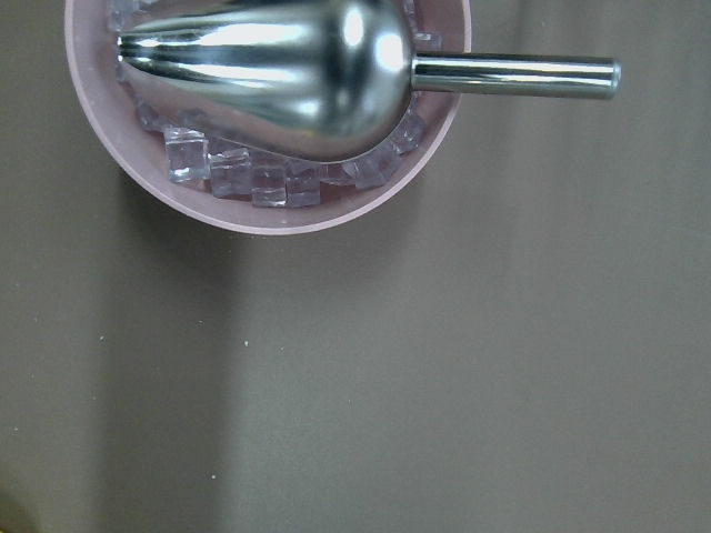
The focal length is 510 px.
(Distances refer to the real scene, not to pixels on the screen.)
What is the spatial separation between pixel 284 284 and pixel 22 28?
0.794 feet

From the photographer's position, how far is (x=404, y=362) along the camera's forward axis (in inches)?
14.62

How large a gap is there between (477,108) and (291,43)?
166 mm

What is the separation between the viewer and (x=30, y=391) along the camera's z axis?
354 millimetres

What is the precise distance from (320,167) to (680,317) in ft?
0.956

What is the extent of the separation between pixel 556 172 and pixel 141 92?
0.906 feet

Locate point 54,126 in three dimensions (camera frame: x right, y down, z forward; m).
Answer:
(-0.202, -0.093, 0.343)

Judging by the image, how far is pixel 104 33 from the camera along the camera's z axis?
0.893 ft

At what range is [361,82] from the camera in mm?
247

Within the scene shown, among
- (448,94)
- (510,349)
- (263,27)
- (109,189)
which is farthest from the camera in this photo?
(510,349)

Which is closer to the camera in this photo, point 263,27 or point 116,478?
point 263,27

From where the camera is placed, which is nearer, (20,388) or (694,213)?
(20,388)

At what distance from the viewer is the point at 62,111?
0.343 meters

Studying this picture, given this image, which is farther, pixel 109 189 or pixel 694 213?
pixel 694 213

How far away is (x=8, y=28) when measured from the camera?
0.336 metres

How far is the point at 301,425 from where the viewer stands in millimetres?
369

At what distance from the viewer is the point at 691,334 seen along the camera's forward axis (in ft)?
1.263

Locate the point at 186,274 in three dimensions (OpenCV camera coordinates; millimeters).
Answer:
(-118, 7, 356)

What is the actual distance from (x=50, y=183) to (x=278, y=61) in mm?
200

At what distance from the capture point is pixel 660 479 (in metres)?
0.392

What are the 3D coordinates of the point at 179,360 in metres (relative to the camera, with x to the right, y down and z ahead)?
(-0.124, 0.067, 0.360)

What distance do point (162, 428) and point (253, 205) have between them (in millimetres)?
176

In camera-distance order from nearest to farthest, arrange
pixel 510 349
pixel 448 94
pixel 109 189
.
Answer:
pixel 448 94
pixel 109 189
pixel 510 349
